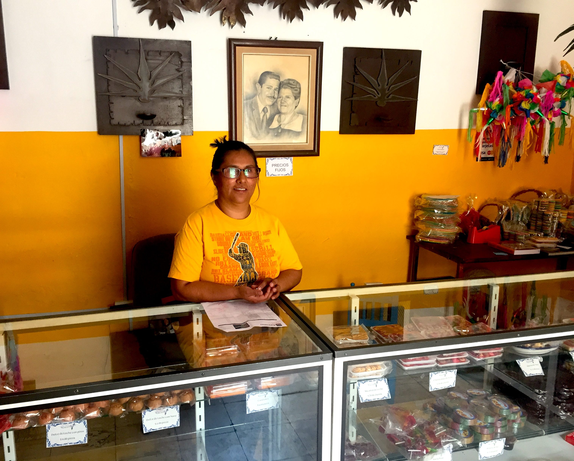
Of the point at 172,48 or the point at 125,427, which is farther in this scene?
the point at 172,48

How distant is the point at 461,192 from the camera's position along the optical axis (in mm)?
3891

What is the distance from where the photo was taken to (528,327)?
5.45 feet

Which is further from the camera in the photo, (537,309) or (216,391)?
(537,309)

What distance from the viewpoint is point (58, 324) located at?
1.57m

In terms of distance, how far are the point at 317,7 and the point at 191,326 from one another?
2.40m

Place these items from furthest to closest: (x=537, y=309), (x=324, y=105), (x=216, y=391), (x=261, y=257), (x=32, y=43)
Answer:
1. (x=324, y=105)
2. (x=32, y=43)
3. (x=261, y=257)
4. (x=537, y=309)
5. (x=216, y=391)

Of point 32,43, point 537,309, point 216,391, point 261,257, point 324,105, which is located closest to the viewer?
point 216,391

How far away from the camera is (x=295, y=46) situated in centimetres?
326

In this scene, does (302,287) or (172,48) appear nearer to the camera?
(172,48)

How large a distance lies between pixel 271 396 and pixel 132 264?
1676mm

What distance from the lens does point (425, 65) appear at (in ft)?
11.8

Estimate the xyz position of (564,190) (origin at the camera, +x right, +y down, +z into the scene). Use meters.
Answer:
(2.21, -0.32, 4.17)

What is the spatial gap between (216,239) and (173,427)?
828 millimetres

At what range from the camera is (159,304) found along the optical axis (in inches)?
79.2

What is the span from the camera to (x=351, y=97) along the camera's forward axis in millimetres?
3441

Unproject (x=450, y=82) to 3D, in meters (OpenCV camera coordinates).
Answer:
(1.15, -1.04, 3.68)

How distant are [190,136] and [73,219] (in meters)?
0.86

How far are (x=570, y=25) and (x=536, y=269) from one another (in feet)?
6.00

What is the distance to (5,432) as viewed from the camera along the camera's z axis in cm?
137

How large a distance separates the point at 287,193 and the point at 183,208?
2.28 ft

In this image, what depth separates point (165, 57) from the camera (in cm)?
304

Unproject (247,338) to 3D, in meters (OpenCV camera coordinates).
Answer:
(-0.12, 0.32, 1.53)
